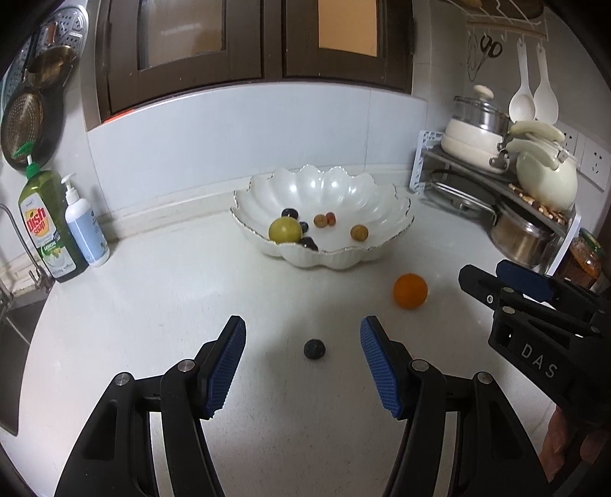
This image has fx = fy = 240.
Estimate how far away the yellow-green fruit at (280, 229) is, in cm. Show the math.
Physical size ≈ 4.6 cm
Endpoints: (268, 230), (301, 229)
Size in pixels = √((301 - 268)² + (230 - 229)²) = 33 px
Distance from the camera = focal length · physical size / size in pixels = 240 · 4.6 / 33 = 33.5 cm
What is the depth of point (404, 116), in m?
0.457
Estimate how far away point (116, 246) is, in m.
0.379
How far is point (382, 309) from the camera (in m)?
0.273
